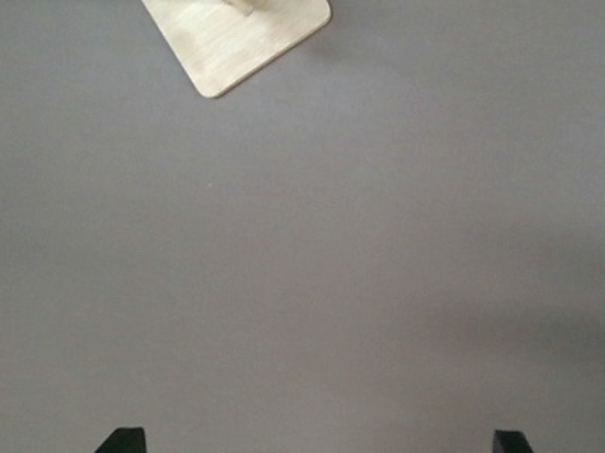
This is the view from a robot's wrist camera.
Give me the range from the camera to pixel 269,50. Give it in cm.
60.6 centimetres
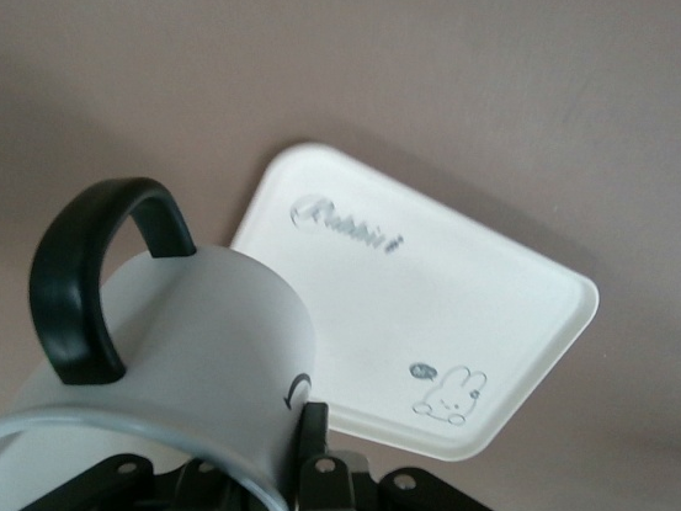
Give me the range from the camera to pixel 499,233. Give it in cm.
37.7 centimetres
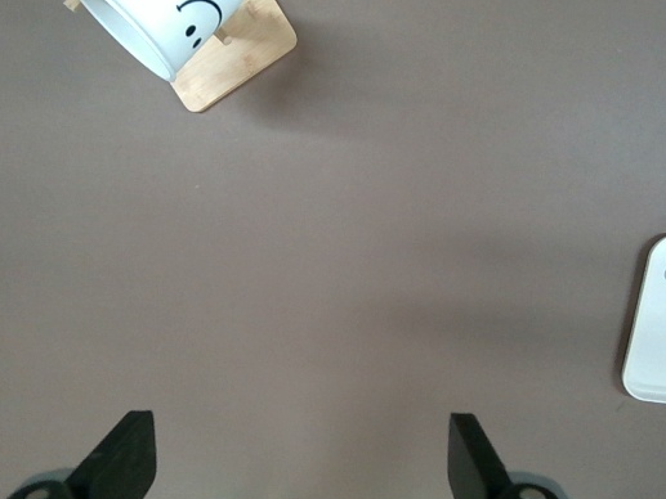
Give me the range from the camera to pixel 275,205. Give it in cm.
63.5 centimetres
